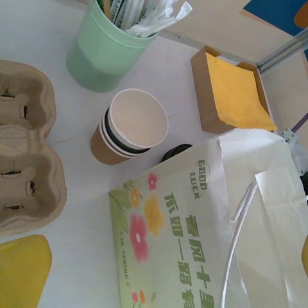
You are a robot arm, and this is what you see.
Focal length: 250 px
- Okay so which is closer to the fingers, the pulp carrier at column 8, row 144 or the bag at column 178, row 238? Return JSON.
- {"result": "bag"}
